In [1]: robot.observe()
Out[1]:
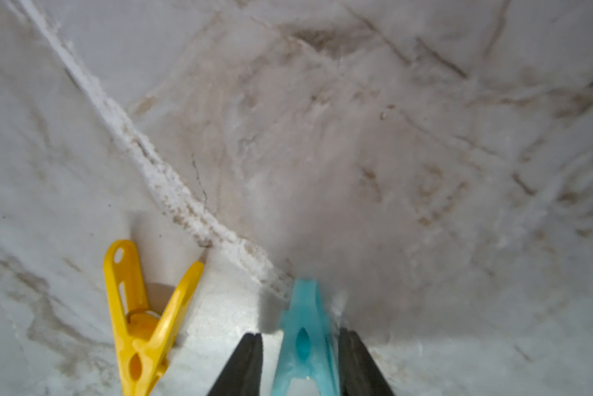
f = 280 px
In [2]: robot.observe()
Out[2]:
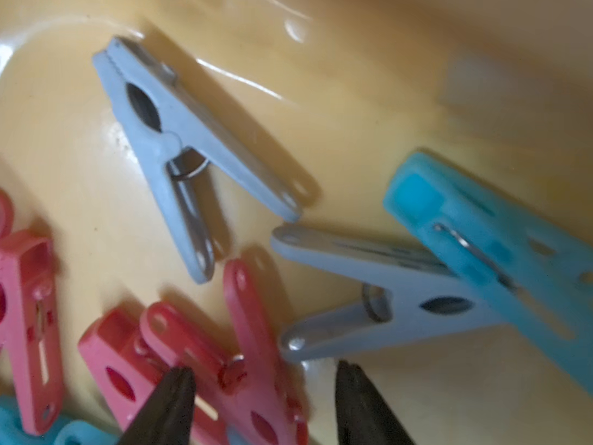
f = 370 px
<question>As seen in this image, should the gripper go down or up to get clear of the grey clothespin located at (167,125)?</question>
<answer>down</answer>
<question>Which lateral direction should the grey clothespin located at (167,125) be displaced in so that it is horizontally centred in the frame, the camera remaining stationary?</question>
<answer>right</answer>
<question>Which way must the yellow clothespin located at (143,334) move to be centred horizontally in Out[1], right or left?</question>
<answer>right</answer>
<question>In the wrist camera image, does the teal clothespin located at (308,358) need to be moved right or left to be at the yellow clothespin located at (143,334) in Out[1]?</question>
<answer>left</answer>
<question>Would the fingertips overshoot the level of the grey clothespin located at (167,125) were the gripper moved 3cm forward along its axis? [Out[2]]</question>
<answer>yes</answer>
